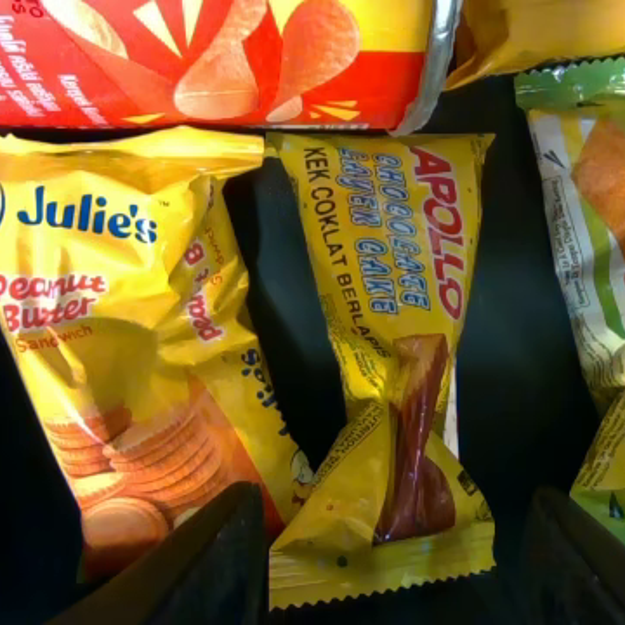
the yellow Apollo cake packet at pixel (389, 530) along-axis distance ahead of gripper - 8 millimeters.
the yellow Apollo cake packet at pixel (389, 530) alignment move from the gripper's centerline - 1 millimeter to the right, 13 millimeters down.
